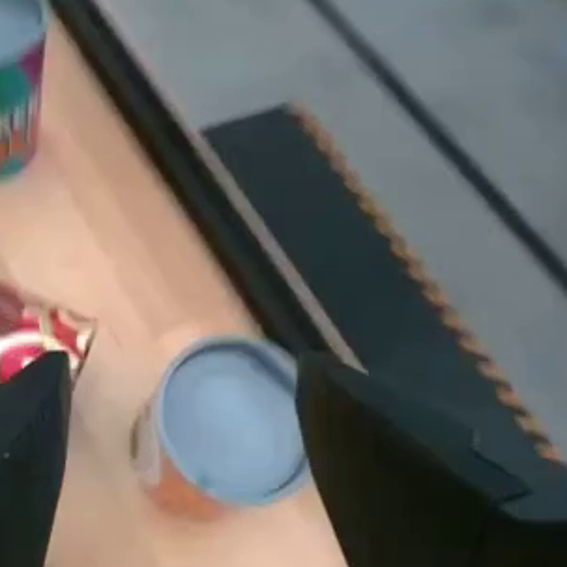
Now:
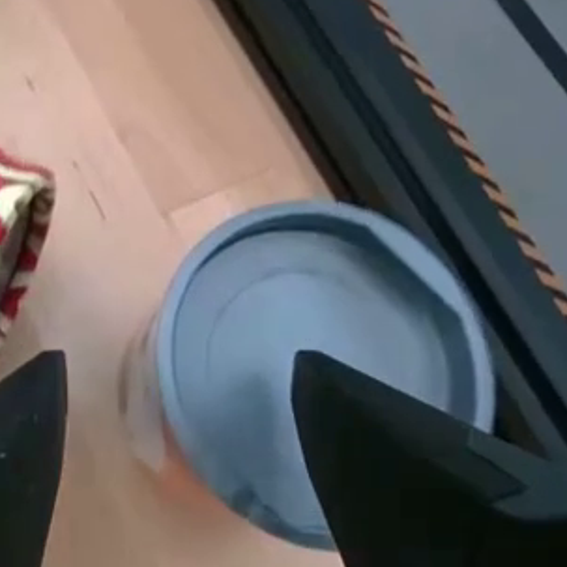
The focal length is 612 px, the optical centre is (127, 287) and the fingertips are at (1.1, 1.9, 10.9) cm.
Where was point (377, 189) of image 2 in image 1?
[274, 324]
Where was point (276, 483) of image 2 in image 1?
[229, 469]
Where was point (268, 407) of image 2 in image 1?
[216, 440]
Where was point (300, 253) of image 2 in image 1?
[230, 362]
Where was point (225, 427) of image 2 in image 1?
[194, 450]
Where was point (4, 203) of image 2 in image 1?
[81, 339]
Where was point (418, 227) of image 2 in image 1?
[298, 348]
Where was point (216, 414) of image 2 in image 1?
[191, 444]
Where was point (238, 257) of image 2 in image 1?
[198, 368]
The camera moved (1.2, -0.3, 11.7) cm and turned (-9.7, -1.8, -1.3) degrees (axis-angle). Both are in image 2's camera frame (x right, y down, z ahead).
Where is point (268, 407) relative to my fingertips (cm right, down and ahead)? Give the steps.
Same point in image 1: (216, 440)
Lens distortion: small
Without the rotation = (216, 440) rotated by (9.7, 1.8, 1.3) degrees = (231, 336)
Parallax in y = 336 − 407 = -71 px
Pixels from centre = 336 − 287 = 49 px
Depth = (focal length × move down − pixels from centre × move ahead) ÷ parallax = (612 × (-0.3) − 49 × 11.7) ÷ (-71) = (-183.6 − 573.3) ÷ (-71) = -756.9 ÷ (-71) = 10.7 cm
Right of the camera = (x − centre x) × depth ÷ focal length = (268 − 127) × 10.7 ÷ 612 = 2.5 cm
Down from the camera = (y − centre y) × depth ÷ focal length = (407 − 287) × 10.7 ÷ 612 = 2.1 cm
Offset = (right, down, depth) − fingertips = (2.5, 2.1, 10.7) − (1.1, 1.9, 10.9) = (1.4, 0.2, -0.2) cm
Between the fingers? yes
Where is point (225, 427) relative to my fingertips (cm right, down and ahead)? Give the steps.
Same point in image 1: (194, 450)
Lens distortion: small
Without the rotation = (194, 450) rotated by (9.7, 1.8, 1.3) degrees = (209, 345)
Parallax in y = 345 − 427 = -82 px
Pixels from centre = 345 − 287 = 58 px
Depth = (focal length × move down − pixels from centre × move ahead) ÷ parallax = (612 × (-0.3) − 58 × 11.7) ÷ (-82) = (-183.6 − 678.6) ÷ (-82) = -862.2 ÷ (-82) = 10.5 cm
Right of the camera = (x − centre x) × depth ÷ focal length = (225 − 127) × 10.5 ÷ 612 = 1.7 cm
Down from the camera = (y − centre y) × depth ÷ focal length = (427 − 287) × 10.5 ÷ 612 = 2.4 cm
Offset = (right, down, depth) − fingertips = (1.7, 2.4, 10.5) − (1.1, 1.9, 10.9) = (0.6, 0.5, -0.4) cm
Between the fingers? yes
